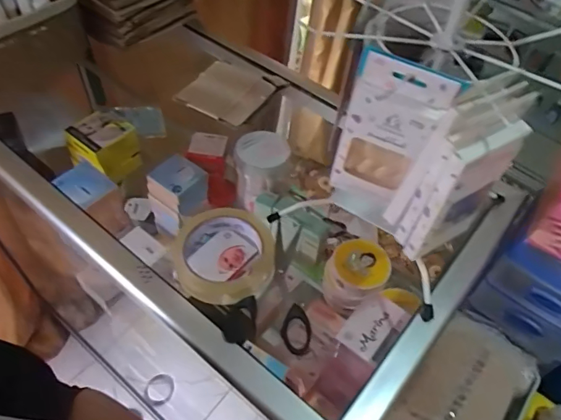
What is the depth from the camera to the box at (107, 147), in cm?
80.4
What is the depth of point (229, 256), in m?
0.452
